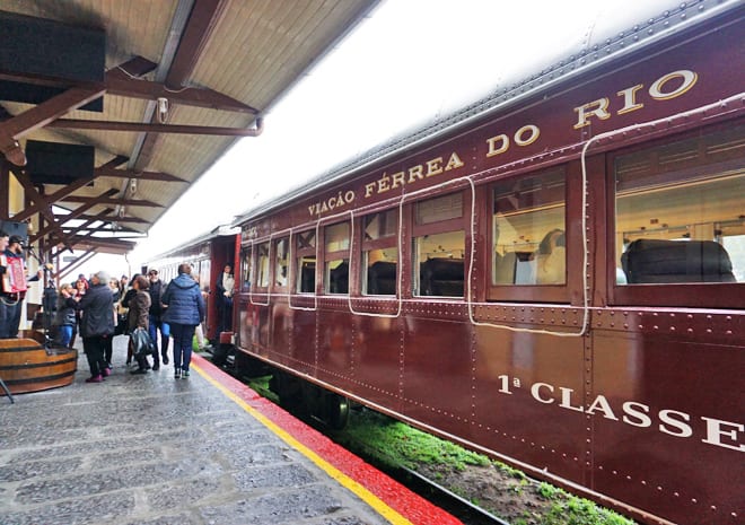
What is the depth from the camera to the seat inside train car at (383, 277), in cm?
410.5
